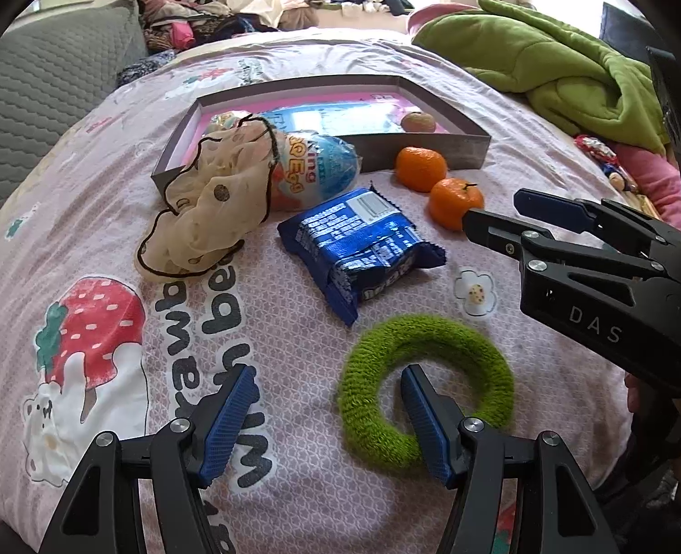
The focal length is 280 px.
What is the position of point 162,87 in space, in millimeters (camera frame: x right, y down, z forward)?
(-401, -450, 438)

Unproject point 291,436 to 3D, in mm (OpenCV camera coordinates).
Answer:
(-20, 67, 103)

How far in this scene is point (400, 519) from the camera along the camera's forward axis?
8.1 cm

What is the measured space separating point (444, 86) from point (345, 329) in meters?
0.516

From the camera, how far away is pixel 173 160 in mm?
213

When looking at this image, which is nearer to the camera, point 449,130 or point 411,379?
point 411,379

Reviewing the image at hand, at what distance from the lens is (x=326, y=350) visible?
128 mm

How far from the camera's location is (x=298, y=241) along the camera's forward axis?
0.478 ft

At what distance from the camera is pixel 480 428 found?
0.069m

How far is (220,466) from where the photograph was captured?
6.6 centimetres

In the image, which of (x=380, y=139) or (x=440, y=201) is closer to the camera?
(x=440, y=201)

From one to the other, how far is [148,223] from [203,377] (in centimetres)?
14.1

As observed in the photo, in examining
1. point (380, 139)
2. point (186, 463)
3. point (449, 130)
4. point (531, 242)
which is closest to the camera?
point (186, 463)

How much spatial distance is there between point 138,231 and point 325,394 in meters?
0.185

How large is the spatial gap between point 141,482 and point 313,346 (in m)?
0.115

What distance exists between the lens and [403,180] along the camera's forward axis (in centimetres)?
20.1

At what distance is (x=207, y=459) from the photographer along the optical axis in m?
0.060

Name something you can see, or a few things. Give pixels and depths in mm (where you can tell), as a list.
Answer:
- blue snack packet [357,244]: 133 mm
- fuzzy green ring [471,348]
- cream scrunchie [212,207]: 118 mm
- blue foil egg [316,171]: 153 mm
